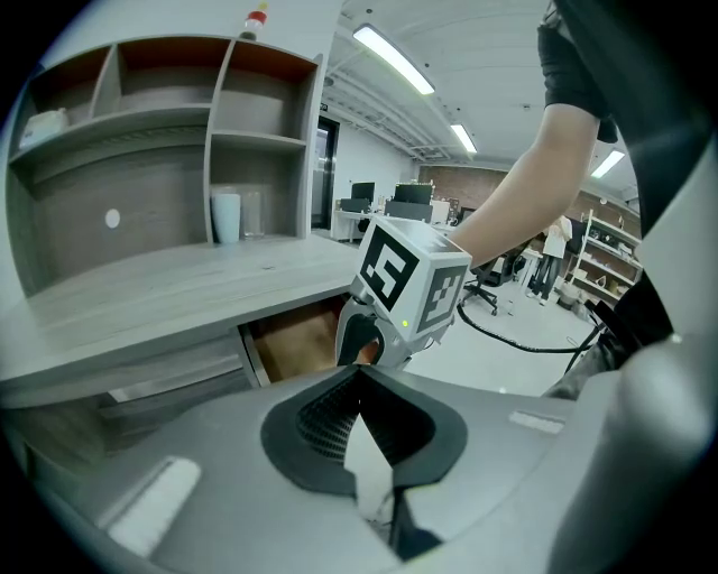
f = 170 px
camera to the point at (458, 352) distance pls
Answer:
Approximately 109.8 centimeters.
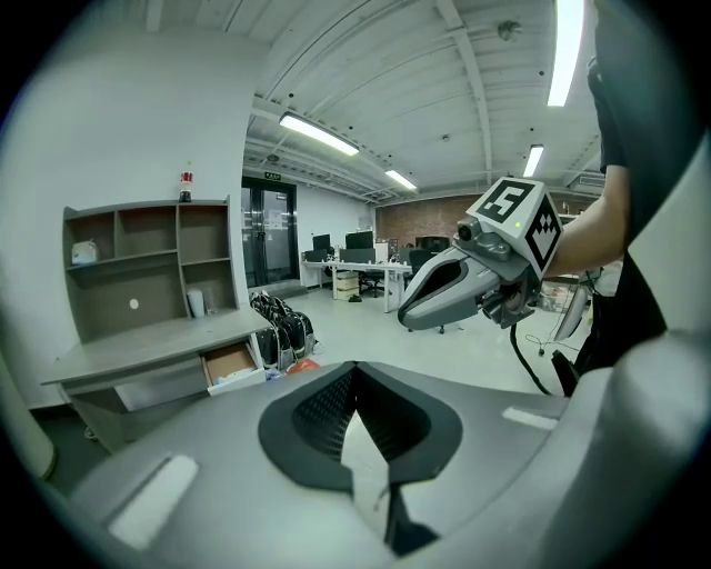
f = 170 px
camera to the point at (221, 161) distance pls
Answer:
Approximately 69.6 centimeters.
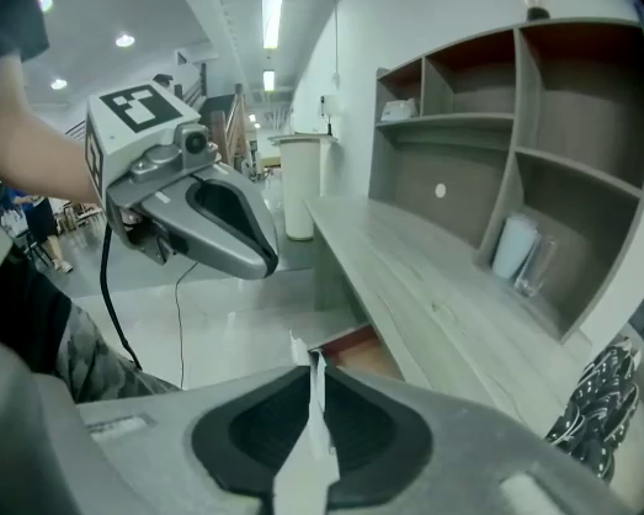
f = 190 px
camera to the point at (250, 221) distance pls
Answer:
Approximately 14.4 centimeters.
